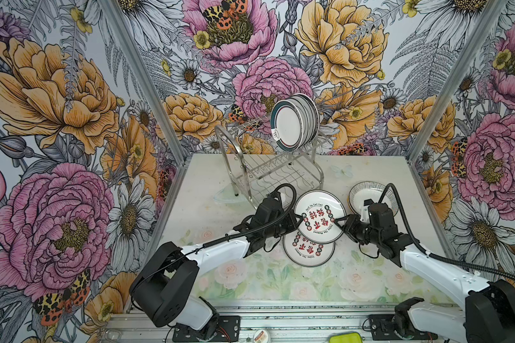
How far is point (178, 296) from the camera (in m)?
0.44
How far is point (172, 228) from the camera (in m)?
1.01
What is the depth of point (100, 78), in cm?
73.3
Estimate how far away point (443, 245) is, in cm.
95.9
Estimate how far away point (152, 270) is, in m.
0.46
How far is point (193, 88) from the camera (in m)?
0.99
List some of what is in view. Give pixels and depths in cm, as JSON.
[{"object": "green rim white plate", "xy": [290, 126], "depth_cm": 80.9}]
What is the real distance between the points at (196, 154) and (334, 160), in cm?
71.6
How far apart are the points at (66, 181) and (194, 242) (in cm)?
45.5
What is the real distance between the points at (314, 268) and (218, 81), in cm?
81.5
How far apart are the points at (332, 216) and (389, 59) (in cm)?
63.0
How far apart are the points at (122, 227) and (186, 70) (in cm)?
62.1
